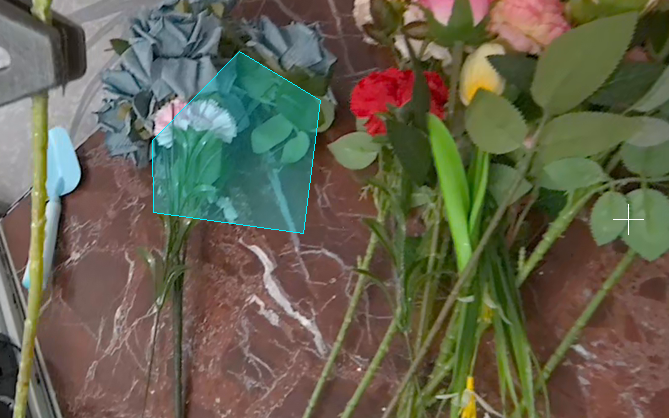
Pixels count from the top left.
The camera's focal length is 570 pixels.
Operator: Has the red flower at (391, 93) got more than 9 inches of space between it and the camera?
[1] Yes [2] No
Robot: 1
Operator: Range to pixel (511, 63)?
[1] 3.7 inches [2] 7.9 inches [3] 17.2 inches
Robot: 3
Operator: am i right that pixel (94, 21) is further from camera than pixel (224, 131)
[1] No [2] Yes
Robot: 2
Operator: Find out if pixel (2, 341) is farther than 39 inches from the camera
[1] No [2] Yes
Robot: 1
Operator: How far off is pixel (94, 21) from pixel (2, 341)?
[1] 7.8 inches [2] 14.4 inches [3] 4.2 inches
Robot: 2
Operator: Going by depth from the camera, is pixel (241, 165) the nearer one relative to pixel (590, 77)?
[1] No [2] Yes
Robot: 1
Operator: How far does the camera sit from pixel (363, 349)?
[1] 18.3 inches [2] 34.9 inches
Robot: 1
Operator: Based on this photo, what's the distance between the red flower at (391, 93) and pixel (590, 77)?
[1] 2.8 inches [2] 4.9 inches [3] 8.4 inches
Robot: 2
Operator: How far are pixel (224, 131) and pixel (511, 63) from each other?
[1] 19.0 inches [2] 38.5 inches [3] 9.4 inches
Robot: 3
